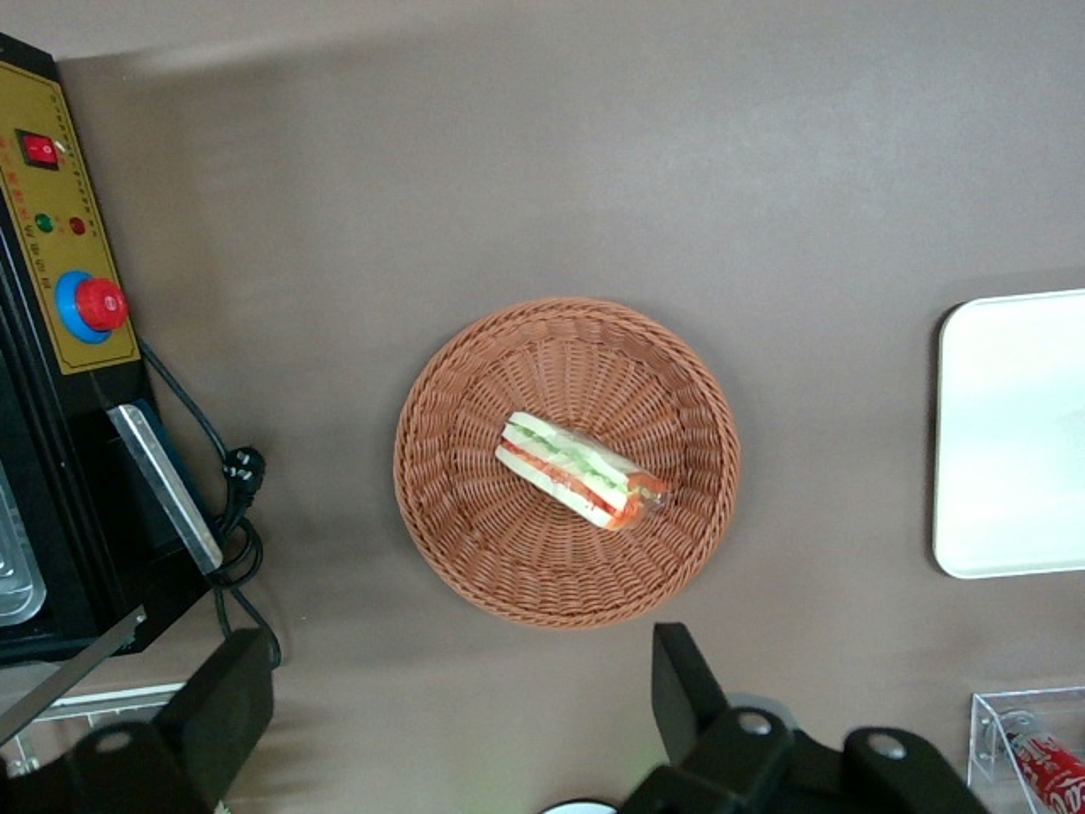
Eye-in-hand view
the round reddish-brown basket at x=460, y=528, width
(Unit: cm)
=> 29.4 cm.
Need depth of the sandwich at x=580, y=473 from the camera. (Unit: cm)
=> 50.8 cm.
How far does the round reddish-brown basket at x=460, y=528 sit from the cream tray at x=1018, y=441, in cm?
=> 52.1 cm.
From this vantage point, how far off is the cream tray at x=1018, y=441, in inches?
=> 23.8 in.
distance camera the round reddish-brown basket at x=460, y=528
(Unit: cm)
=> 60.5 cm.
